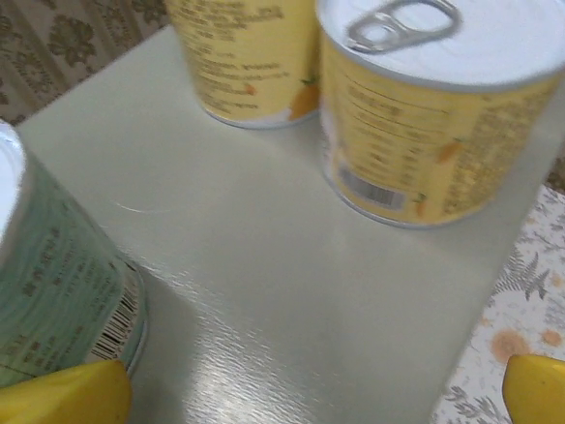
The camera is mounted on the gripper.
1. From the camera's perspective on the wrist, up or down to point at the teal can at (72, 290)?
Up
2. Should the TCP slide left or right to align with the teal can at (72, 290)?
Left
